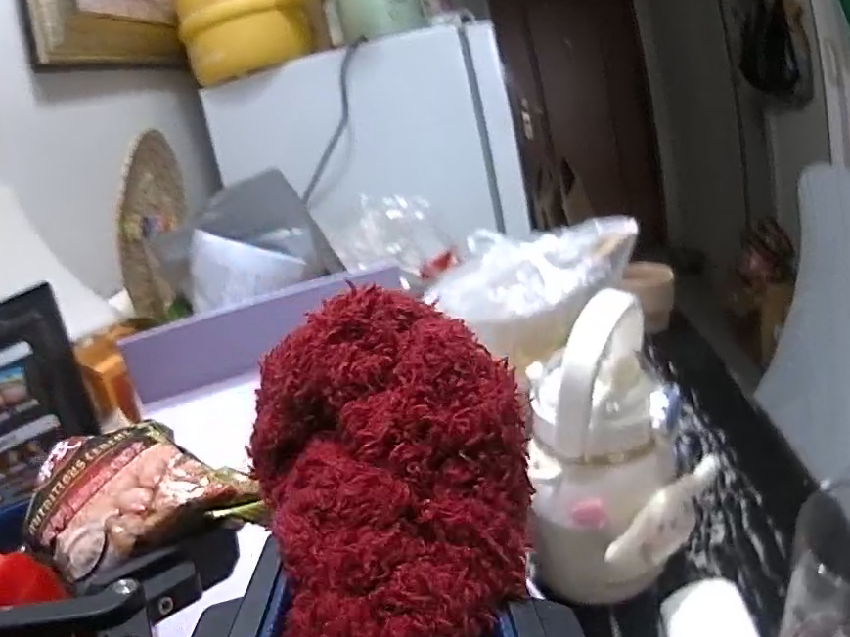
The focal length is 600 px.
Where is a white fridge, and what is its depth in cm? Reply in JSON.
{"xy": [381, 127], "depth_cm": 92.3}
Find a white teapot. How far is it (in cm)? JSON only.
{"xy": [606, 479], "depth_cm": 31.9}
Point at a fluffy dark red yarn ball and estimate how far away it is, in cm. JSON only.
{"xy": [391, 508], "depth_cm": 9.8}
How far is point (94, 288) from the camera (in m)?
0.753
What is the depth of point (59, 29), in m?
0.601
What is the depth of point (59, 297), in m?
0.569
